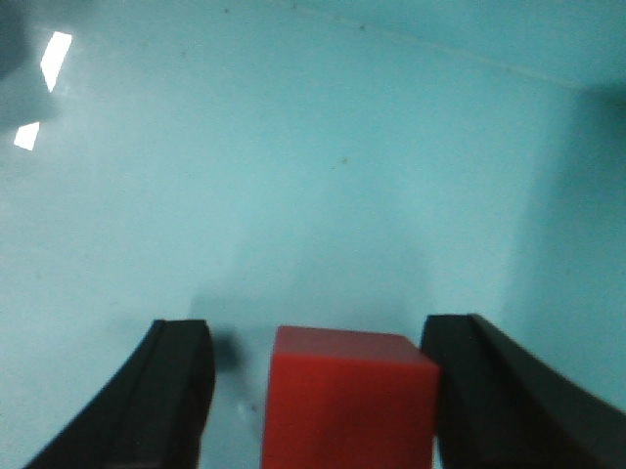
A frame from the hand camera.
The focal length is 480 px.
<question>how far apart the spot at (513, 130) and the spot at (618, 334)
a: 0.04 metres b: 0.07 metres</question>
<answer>b</answer>
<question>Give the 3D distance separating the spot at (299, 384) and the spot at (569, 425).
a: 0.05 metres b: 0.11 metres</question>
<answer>a</answer>
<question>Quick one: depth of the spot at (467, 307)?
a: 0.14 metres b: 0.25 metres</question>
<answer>a</answer>
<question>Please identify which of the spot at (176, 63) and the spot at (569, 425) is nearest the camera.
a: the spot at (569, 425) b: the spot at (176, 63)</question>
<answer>a</answer>
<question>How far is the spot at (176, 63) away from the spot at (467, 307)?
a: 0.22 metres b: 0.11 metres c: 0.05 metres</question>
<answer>b</answer>
